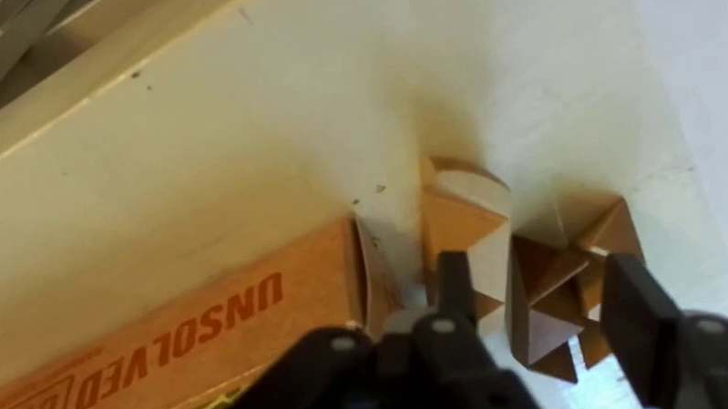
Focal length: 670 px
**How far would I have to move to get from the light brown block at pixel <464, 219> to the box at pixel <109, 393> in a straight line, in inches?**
5 in.

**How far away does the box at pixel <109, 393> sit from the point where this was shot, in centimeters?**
21 cm.

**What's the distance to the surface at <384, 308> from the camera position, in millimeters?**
201 mm.

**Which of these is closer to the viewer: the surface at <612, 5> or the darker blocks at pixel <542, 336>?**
The surface at <612, 5>.

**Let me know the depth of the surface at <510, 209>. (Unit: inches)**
9 in.

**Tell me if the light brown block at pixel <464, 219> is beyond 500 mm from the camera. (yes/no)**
No.

